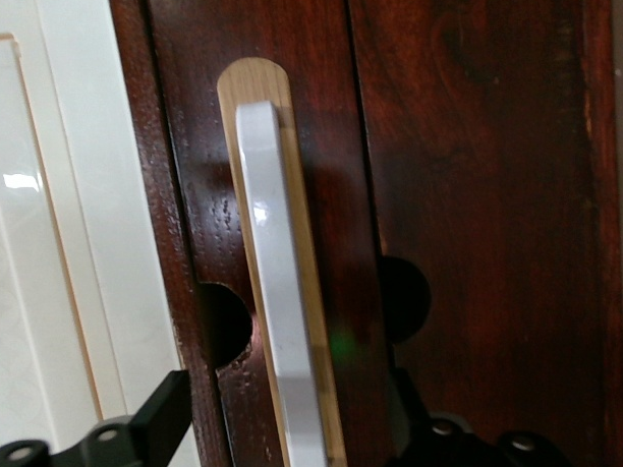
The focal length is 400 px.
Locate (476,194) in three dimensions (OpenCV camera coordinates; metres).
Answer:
(0.069, -0.016, 0.165)

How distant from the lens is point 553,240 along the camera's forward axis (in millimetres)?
169

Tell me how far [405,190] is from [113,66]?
0.419 feet

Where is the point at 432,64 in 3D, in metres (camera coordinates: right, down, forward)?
(0.048, -0.067, 0.156)

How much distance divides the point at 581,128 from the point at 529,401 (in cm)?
12.3

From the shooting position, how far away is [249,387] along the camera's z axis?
18.0 centimetres

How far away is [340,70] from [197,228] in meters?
0.087

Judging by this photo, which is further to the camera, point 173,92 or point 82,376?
point 82,376

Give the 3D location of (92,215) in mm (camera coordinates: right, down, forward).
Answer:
(-93, -8, 167)

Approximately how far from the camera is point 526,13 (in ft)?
0.503

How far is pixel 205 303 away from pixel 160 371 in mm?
40

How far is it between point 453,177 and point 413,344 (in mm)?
75

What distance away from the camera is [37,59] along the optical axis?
0.510ft

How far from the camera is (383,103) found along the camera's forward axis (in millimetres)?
158

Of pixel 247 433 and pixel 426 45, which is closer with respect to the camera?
pixel 426 45

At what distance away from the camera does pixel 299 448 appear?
0.152 m

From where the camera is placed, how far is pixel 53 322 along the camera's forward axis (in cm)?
17.4

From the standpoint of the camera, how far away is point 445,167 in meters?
0.162

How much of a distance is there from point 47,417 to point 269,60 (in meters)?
0.189

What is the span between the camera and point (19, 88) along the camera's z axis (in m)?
0.157

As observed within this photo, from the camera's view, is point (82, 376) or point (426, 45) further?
point (82, 376)
